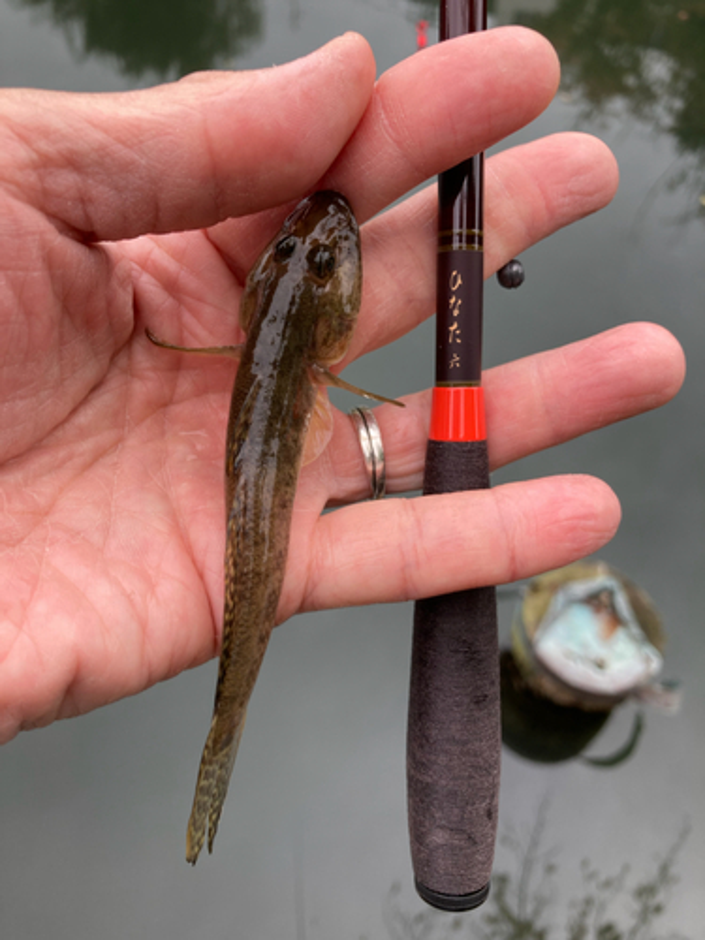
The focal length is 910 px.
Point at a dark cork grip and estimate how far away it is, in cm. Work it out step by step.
Location: (454, 719)
Edges: (454, 907), (457, 444)
Size in the image = √((457 - 454)² + (907 - 444)²) = 463 px
Real size ≈ 9.4 cm
Depth = focal length · real size / size in the image = 910 · 9.4 / 463 = 18.5 cm
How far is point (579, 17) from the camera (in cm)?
25.6
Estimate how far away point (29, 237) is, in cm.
16.5
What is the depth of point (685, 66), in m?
0.253
